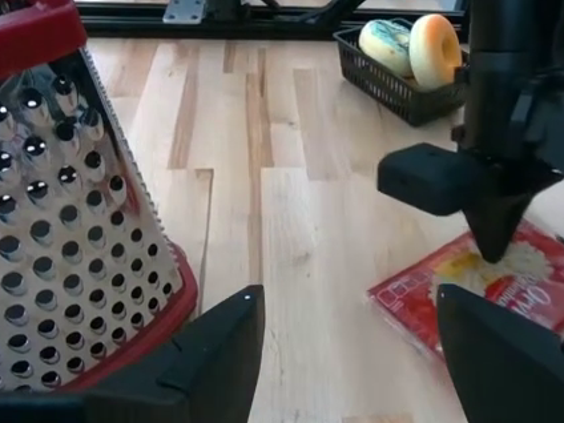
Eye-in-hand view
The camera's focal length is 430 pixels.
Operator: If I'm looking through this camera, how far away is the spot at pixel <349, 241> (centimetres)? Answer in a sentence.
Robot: In this image, the depth of the spot at pixel <349, 241> is roughly 34.9 cm.
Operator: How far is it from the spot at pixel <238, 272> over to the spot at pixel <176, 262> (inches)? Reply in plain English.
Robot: Straight-line distance, the spot at pixel <238, 272> to the spot at pixel <176, 262>: 2.3 in.
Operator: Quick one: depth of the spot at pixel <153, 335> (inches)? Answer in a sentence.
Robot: The spot at pixel <153, 335> sits 10.4 in from the camera.
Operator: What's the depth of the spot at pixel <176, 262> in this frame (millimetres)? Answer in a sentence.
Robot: The depth of the spot at pixel <176, 262> is 280 mm.
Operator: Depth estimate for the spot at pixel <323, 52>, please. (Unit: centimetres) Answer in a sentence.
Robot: Along the camera's viewing axis, the spot at pixel <323, 52> is 58.6 cm out.
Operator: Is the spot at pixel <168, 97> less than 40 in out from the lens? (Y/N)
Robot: Y
